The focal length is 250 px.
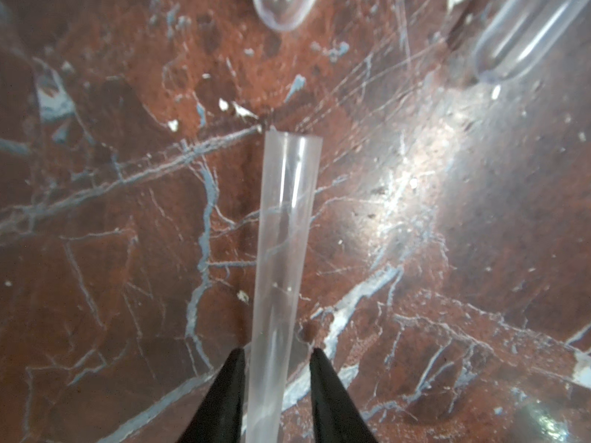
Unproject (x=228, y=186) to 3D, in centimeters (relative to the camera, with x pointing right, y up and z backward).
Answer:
(-2.1, 1.0, -7.7)

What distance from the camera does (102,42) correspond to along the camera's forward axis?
6.1cm

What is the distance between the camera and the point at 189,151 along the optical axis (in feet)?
0.236

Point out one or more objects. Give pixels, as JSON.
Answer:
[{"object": "clear test tube", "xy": [284, 237]}]

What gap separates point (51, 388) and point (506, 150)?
191mm

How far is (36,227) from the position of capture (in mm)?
76

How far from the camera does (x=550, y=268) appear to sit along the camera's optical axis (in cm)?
9.7

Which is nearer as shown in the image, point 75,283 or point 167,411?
point 75,283

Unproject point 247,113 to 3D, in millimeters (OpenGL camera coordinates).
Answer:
(-14, 29, -70)

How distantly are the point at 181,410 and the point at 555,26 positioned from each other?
0.179 meters

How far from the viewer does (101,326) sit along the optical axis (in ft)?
0.297

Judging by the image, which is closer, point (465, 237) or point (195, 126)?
point (195, 126)

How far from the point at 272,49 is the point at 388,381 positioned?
0.414ft

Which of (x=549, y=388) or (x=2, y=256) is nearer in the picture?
(x=2, y=256)

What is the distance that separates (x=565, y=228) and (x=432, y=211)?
0.048 metres

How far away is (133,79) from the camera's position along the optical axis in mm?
64

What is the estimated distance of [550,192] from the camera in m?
0.086

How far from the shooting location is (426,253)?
0.297 ft
